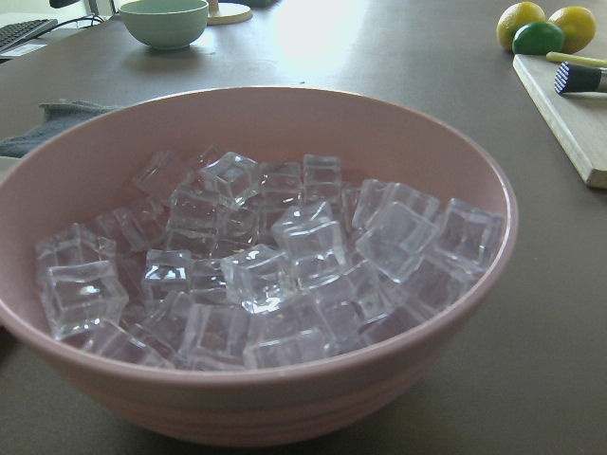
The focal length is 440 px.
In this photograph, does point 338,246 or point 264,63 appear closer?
point 338,246

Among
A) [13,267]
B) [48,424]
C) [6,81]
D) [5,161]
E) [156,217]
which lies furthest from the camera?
[6,81]

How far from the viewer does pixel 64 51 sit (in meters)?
0.677

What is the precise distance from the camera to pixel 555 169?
1.235 ft

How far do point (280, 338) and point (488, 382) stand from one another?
118 mm

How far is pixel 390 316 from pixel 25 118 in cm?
48.2

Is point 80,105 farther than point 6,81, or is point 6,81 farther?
point 6,81

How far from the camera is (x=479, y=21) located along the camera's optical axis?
82.9cm

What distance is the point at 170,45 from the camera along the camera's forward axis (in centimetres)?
67.1

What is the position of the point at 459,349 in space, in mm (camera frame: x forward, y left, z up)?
(227, -80, -61)

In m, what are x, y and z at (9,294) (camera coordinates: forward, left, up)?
(0.155, 0.104, -0.023)

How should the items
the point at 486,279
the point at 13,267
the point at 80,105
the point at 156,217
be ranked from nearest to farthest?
the point at 486,279 → the point at 13,267 → the point at 156,217 → the point at 80,105

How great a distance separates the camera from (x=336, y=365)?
0.340ft

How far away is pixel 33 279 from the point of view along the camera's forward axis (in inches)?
6.96

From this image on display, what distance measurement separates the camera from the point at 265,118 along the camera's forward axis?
0.259 m

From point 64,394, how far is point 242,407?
0.143 metres

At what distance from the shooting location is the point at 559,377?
8.37 inches

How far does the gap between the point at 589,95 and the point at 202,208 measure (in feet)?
1.469

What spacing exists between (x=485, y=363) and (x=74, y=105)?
454mm

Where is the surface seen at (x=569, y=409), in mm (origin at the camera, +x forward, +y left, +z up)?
(199, -121, -81)

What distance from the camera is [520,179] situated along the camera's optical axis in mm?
362

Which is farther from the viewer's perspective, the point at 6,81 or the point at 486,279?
the point at 6,81

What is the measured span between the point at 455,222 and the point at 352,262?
0.044 meters
